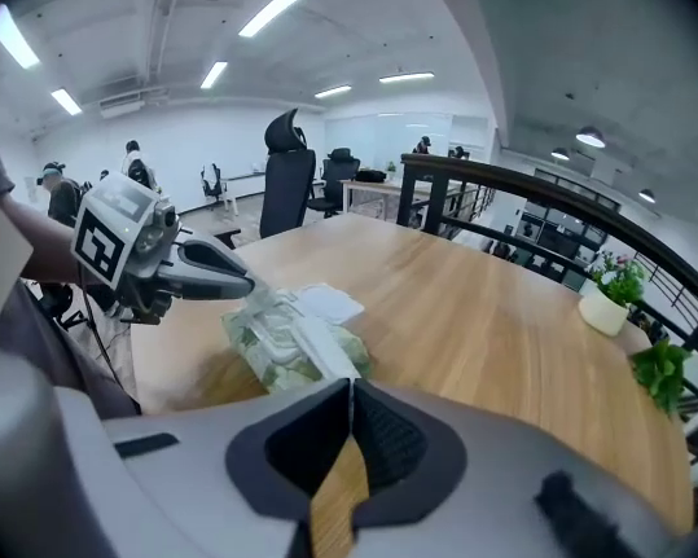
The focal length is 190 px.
Comparing the spot at (x=237, y=188) with the spot at (x=405, y=303), the nearer to the camera is the spot at (x=405, y=303).
Looking through the camera, the spot at (x=280, y=109) is about 4.55 m away.
Measured in 3D, the distance from the spot at (x=488, y=161) to the spot at (x=405, y=303) is 5.19 m.
Measured from the camera, the spot at (x=508, y=396) is 0.18 m away.
By my estimate, the spot at (x=488, y=161) is 3.51 m from the camera.
The range from the camera to the spot at (x=245, y=200) is 4.97 m.
